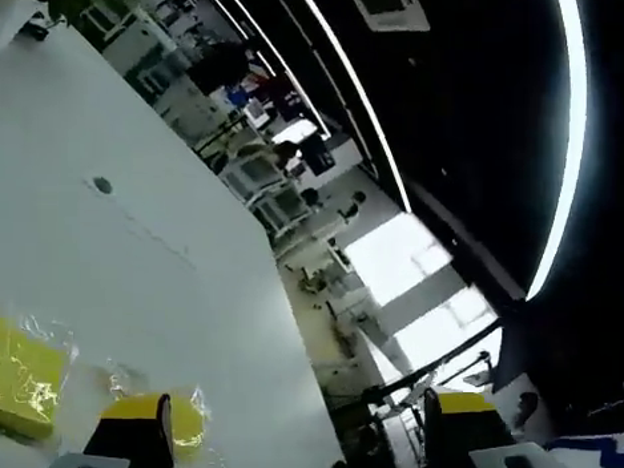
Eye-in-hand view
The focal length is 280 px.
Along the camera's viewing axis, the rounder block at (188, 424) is 0.226 m out.
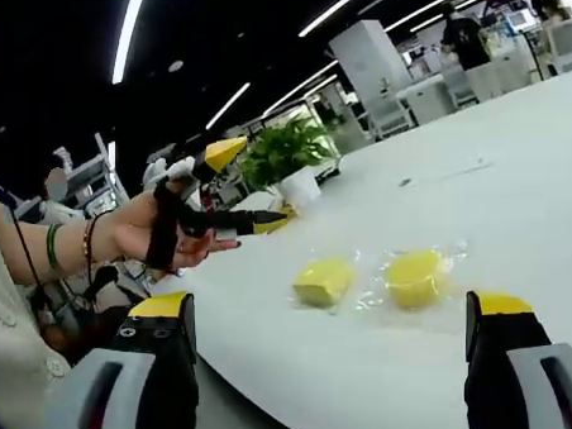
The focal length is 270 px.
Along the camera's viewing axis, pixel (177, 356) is 0.078 m out.
